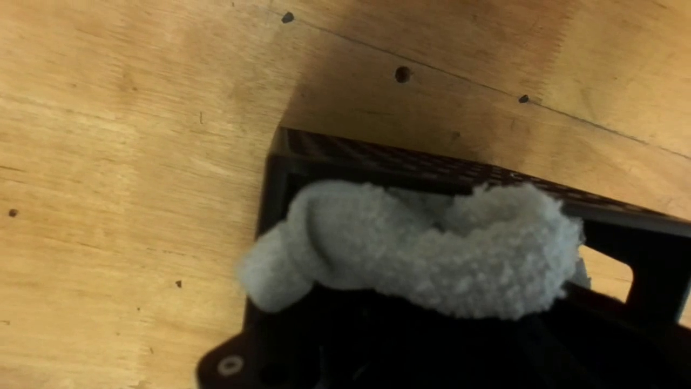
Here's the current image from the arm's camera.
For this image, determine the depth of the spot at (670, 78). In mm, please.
253 mm
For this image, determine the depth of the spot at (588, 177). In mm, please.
262 mm
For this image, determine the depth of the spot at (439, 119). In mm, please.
237 mm
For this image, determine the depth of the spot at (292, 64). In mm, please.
217 mm
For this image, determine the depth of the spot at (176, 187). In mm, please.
224 mm
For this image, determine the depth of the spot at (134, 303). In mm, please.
235 mm
